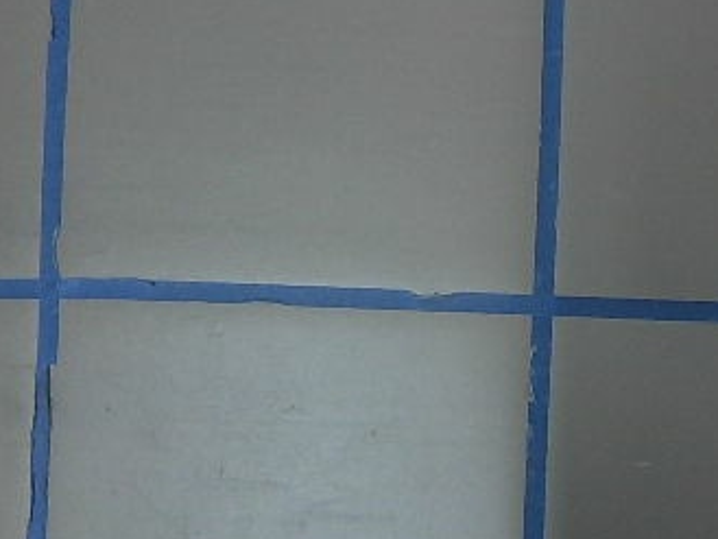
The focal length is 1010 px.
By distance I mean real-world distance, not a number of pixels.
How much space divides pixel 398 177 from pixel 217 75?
0.333 ft

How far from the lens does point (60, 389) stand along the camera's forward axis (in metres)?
0.515

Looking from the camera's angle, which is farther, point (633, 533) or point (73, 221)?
point (73, 221)

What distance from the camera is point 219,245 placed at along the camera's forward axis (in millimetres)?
501

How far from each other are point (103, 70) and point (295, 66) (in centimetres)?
9.4

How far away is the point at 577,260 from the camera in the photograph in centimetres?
47.7

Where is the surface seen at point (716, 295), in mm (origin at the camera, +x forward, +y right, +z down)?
(468, 170, 13)

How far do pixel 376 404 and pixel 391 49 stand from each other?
6.77 inches

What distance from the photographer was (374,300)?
492 mm

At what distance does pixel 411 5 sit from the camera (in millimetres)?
484

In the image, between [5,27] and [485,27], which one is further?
[5,27]

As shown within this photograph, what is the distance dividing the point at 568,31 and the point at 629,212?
0.302 ft

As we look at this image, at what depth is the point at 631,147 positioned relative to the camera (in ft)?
1.547

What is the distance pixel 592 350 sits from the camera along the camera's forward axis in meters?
0.477

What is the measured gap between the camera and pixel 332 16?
19.29 inches

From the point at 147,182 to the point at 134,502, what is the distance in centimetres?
15.5

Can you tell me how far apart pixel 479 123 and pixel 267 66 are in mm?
106

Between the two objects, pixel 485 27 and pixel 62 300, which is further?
pixel 62 300

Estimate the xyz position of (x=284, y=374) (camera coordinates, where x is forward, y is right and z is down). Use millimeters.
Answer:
(499, -35, 50)

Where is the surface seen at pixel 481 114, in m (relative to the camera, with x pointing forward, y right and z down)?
(0.481, 0.059, -0.075)

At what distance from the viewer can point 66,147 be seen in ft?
1.675
